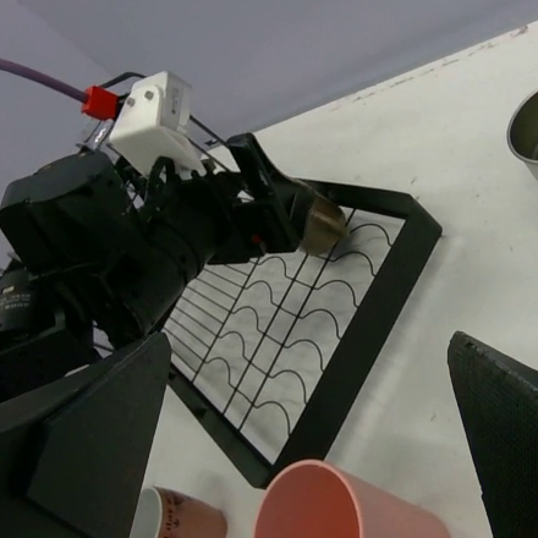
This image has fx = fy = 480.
Which is the shorter reach from the fingertips, the black dish rack at column 278, row 336 or the salmon-pink tumbler? Answer in a sentence.

If you compare the black dish rack at column 278, row 336 and the salmon-pink tumbler, the one nearest the gripper jaws is the salmon-pink tumbler.

